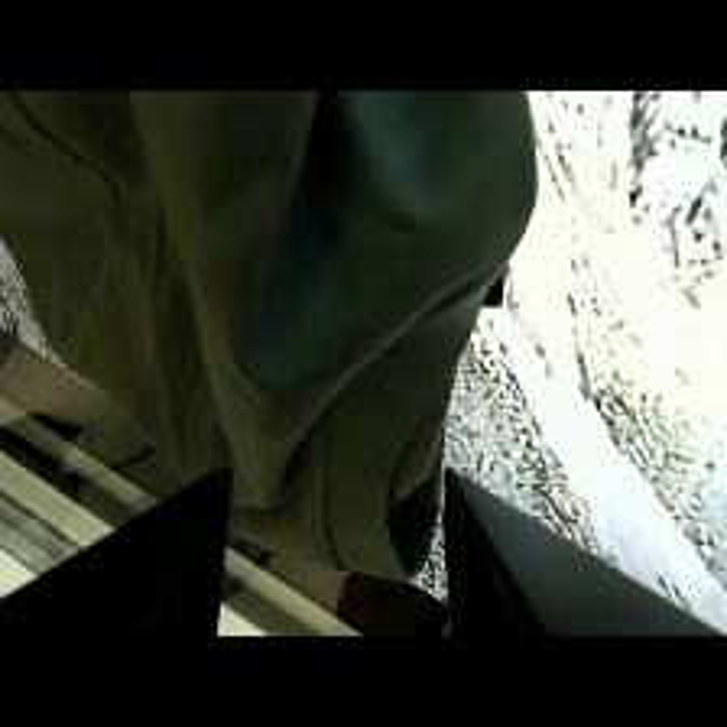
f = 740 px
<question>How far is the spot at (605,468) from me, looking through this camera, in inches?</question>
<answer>10.1</answer>
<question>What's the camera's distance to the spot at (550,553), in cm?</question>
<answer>12.0</answer>
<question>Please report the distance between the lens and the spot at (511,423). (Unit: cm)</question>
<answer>26.7</answer>
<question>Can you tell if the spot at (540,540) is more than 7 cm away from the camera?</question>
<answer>Yes.</answer>
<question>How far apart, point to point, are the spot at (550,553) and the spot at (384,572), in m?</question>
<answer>0.122</answer>
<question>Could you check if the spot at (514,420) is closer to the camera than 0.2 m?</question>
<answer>No.</answer>
